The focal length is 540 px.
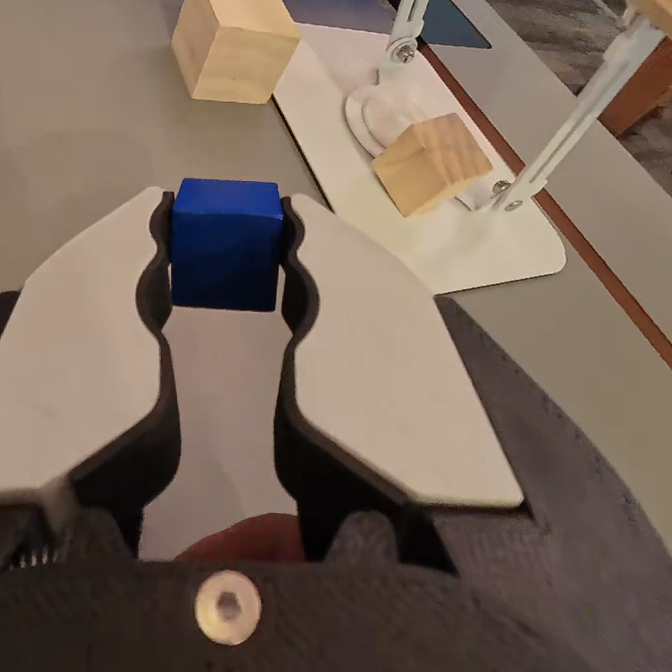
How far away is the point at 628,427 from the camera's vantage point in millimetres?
330

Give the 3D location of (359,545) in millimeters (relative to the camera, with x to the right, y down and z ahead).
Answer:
(1, 21, 66)

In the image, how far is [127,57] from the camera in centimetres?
26.7

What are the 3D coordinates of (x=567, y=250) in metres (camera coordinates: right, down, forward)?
(0.146, -0.063, 0.388)

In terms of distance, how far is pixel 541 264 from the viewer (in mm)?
358

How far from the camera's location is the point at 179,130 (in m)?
0.263

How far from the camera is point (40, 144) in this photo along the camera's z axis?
216mm

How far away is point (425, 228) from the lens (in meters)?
0.321

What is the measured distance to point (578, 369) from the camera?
0.332m

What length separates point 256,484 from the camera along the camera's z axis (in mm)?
208

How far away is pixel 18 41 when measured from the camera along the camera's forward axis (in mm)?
233

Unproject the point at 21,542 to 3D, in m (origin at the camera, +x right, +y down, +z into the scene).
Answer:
(-0.036, 0.023, 0.060)

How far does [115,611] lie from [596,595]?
0.049 metres
